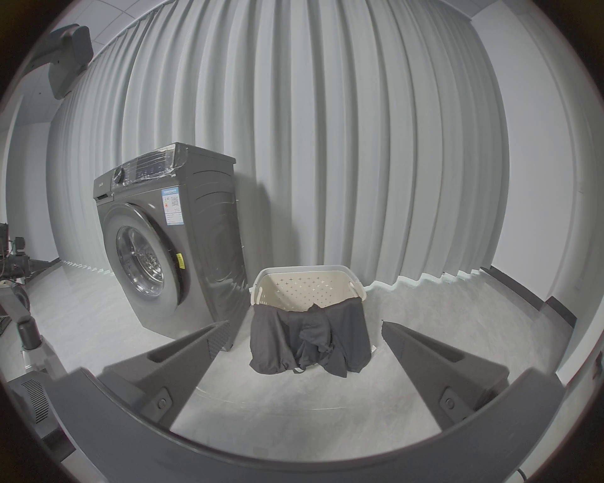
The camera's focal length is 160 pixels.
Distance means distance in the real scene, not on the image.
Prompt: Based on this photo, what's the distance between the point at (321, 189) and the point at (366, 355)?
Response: Somewhere around 83.7 centimeters.

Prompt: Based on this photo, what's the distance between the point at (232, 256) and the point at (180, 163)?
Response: Somewhere around 46.1 centimeters.

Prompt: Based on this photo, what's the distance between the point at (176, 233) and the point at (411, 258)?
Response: Somewhere around 136.6 centimeters.

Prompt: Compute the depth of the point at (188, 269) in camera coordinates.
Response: Estimated at 46.6 centimeters.

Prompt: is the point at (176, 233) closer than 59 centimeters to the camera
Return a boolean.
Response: True

